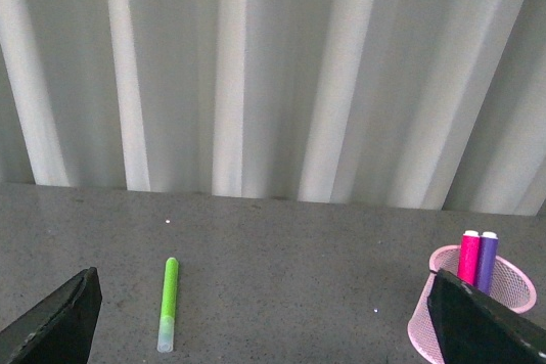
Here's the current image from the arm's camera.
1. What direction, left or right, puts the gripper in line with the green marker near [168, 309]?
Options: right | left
left
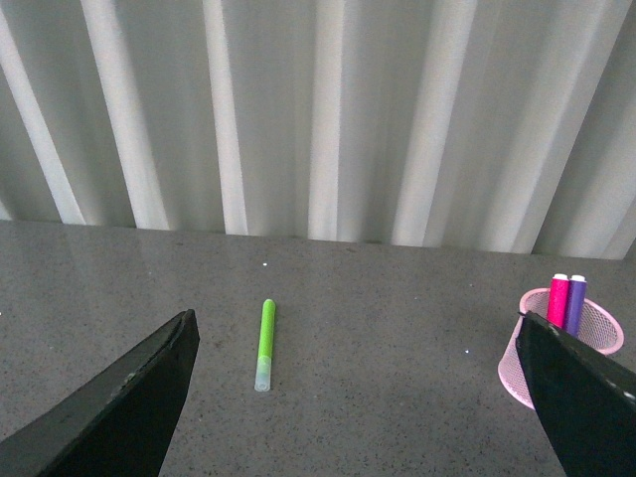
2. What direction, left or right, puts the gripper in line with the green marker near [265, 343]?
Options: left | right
left
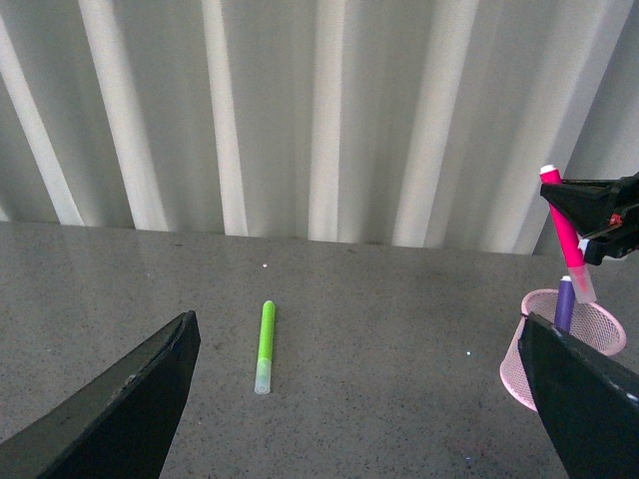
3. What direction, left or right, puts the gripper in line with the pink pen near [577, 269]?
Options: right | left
right
